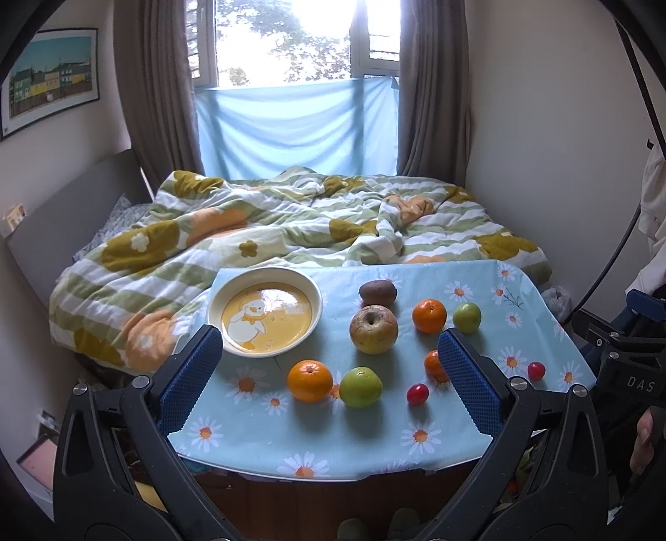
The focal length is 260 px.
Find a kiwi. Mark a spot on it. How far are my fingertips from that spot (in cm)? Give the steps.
Where the fingertips would meet: pixel (331, 321), depth ≈ 13.1 cm
Kiwi: pixel (378, 291), depth ≈ 43.5 cm
Forward = object depth - fingertip depth = 43.5 - 13.1 = 30.4 cm
Right of the fingertips ≈ 8.0 cm
Down from the fingertips ≈ 2.9 cm
Straight-line distance = √(forward² + right² + down²) = √(30.4² + 8.0² + 2.9²) = 31.6 cm
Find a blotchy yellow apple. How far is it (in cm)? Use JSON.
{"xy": [374, 329], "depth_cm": 33.8}
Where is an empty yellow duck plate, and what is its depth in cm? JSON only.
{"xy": [265, 311], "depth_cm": 43.5}
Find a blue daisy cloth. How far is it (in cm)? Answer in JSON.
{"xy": [291, 433], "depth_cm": 27.0}
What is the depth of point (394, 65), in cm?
126.4
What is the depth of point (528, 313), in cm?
39.5
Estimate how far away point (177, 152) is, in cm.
127.0
